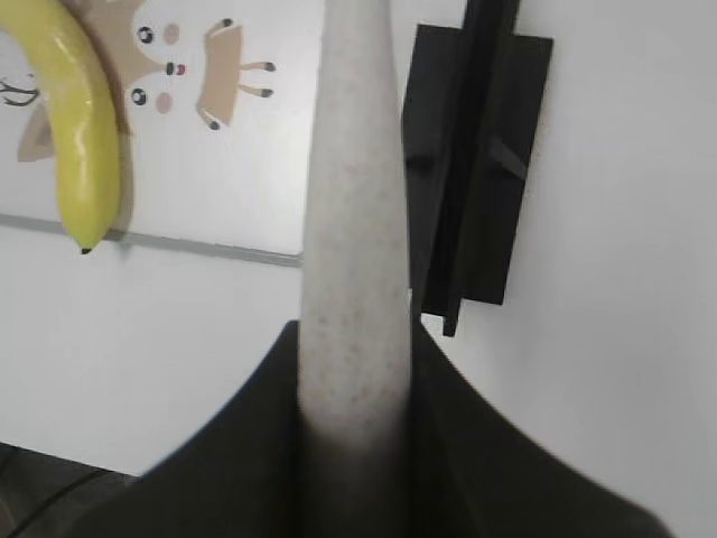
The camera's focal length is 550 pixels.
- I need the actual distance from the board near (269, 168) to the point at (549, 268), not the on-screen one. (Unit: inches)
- 7.1 inches
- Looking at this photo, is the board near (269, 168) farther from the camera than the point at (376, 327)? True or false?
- True
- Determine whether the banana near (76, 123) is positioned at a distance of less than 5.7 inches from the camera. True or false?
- False
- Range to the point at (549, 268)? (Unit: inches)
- 12.8 inches
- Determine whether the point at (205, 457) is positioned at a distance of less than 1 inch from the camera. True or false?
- False
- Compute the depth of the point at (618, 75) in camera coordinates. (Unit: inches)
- 12.2 inches
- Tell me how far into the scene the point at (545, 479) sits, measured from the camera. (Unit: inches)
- 2.5 inches
